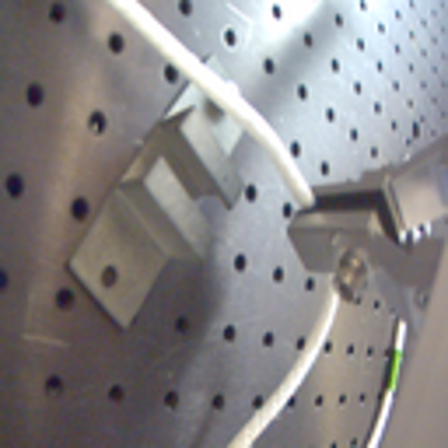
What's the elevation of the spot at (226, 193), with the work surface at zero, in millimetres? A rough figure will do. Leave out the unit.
27
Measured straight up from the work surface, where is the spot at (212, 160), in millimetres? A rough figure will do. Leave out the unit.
27
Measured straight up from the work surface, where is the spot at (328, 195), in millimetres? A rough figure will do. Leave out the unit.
42
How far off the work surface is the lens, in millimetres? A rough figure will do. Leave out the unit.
125
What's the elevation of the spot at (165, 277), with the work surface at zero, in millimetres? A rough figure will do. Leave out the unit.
0
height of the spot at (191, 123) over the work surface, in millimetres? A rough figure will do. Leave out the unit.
27
